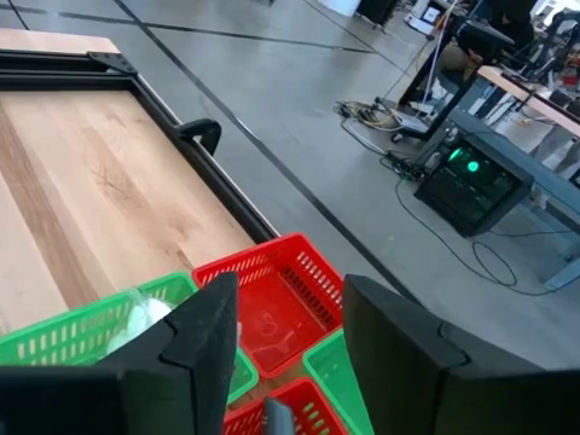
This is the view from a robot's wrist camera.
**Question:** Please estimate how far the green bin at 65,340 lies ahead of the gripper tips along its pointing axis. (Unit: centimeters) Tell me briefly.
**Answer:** 14.3 cm in the pointing direction.

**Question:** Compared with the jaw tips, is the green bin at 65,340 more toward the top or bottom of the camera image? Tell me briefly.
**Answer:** The green bin at 65,340 is closer to the bottom edge than the jaw tips.

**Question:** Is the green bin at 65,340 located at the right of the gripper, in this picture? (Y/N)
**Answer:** N

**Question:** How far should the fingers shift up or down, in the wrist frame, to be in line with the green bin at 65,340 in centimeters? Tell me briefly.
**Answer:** Target offset 12.9 cm down.

